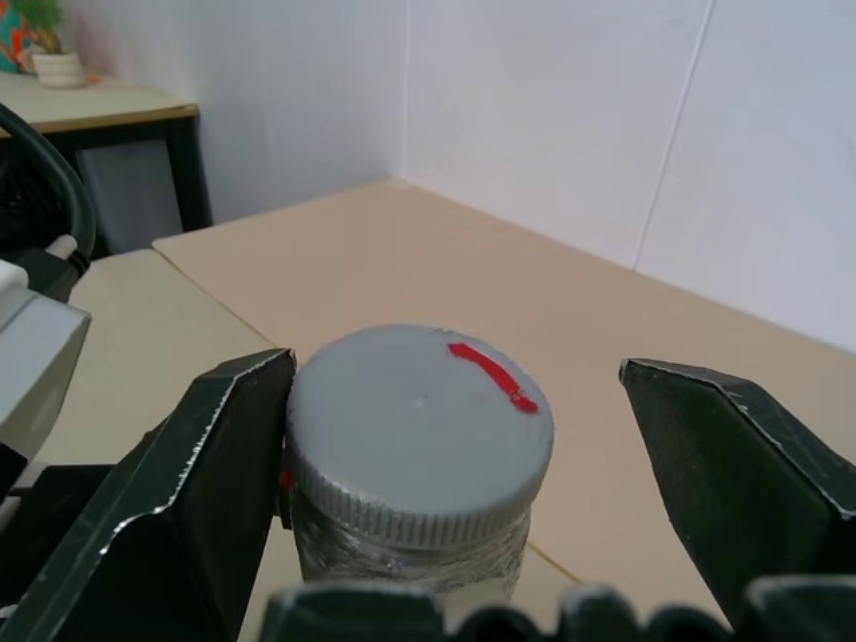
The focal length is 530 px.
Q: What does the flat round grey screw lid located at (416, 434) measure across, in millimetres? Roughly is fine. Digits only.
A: 41
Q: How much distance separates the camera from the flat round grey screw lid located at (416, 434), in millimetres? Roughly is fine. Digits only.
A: 79
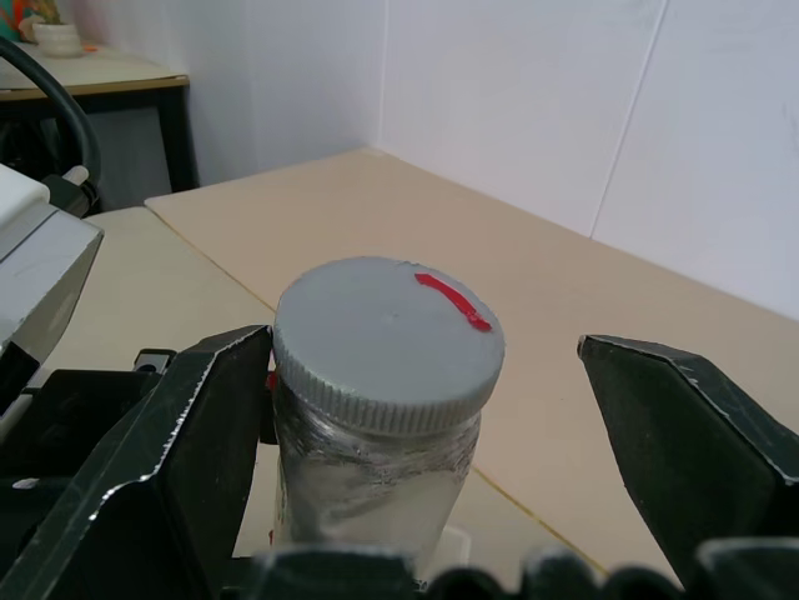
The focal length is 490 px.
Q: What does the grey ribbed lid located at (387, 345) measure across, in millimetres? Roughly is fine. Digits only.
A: 40
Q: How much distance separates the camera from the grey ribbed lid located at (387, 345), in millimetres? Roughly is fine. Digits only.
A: 83
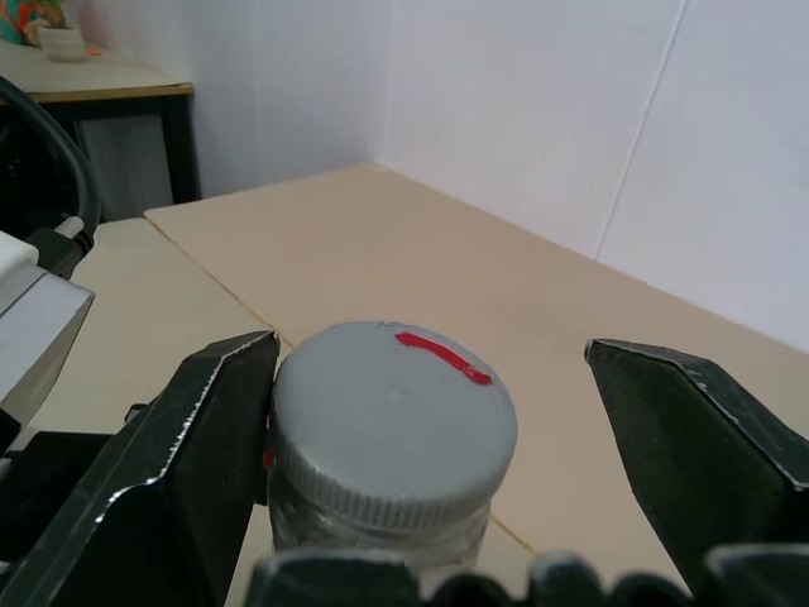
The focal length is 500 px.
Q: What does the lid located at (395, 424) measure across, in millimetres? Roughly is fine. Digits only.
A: 40
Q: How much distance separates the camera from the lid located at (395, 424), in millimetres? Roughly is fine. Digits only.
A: 78
